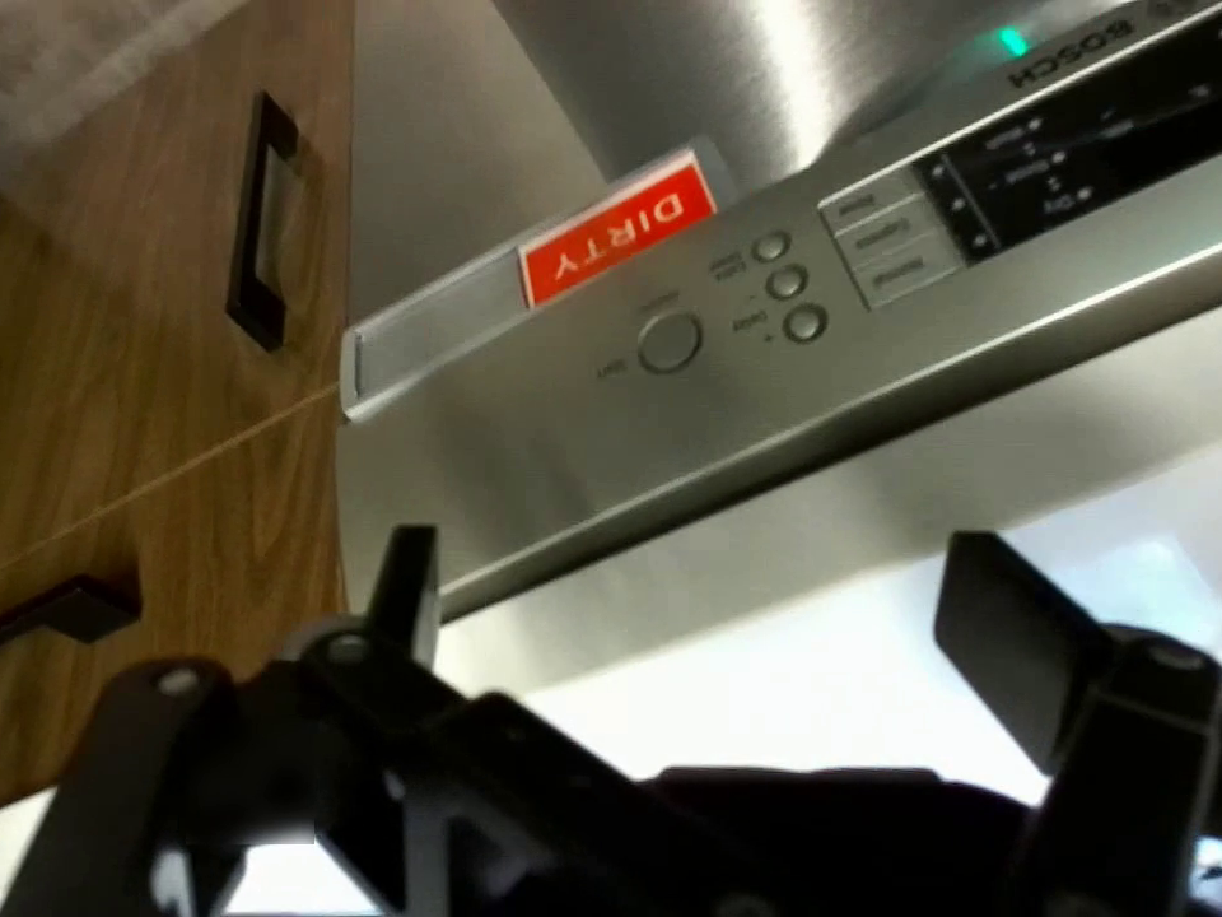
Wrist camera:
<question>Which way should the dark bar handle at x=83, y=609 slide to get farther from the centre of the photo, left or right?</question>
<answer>Left.</answer>
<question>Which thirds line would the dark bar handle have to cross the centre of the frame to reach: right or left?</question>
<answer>Right.</answer>
